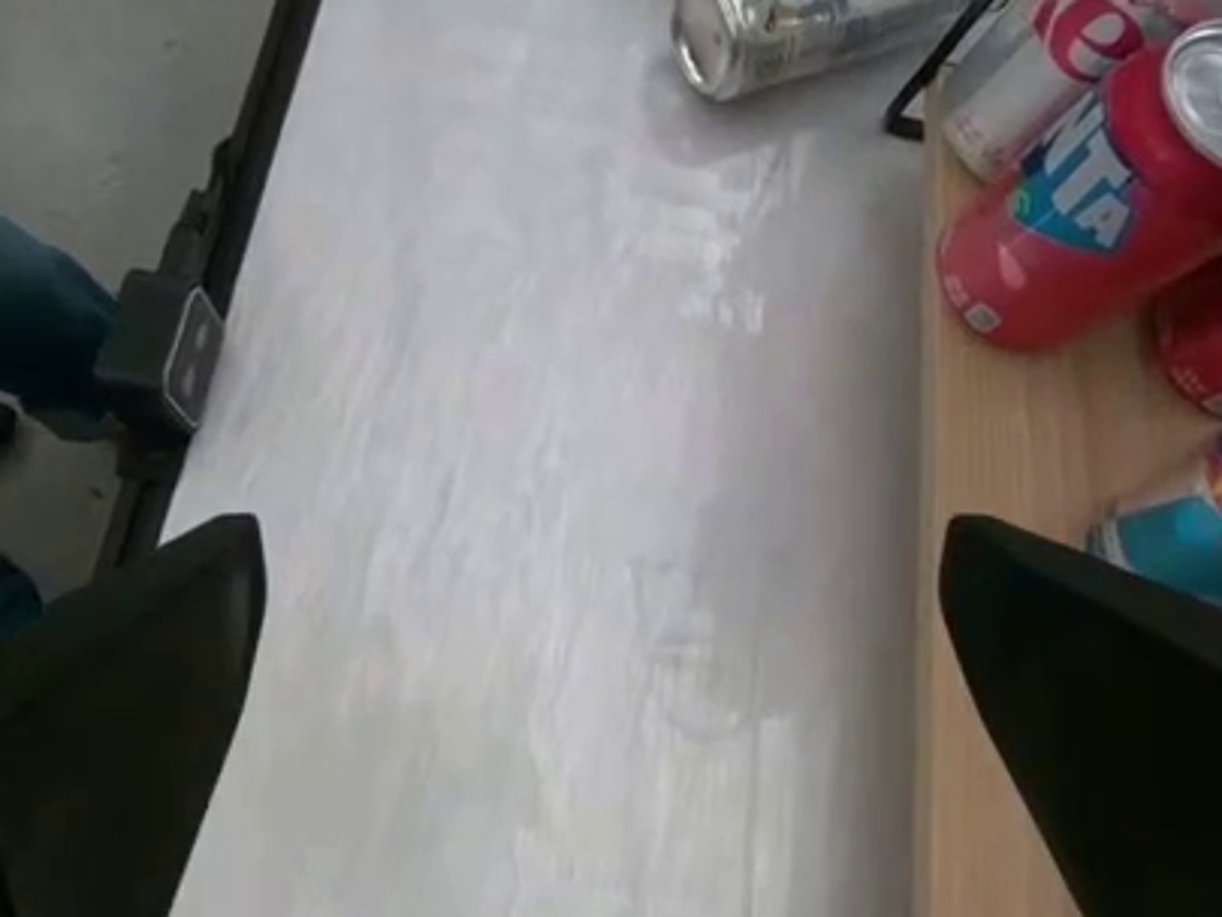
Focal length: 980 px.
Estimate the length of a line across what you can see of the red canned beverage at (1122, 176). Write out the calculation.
Real size ≈ 6.2 cm
Endpoints: (1081, 104), (1180, 276)
Apparent size = √((1180 − 1081)² + (276 − 104)²) = 198 px
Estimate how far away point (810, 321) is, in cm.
42.3
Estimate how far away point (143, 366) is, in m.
0.325
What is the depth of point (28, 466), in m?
1.165
